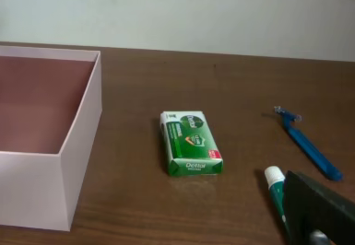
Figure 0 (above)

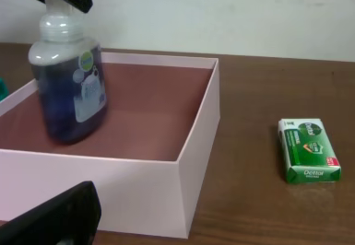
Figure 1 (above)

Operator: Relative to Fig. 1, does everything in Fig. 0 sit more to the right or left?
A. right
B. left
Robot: B.
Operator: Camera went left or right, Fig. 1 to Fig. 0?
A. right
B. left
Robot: A.
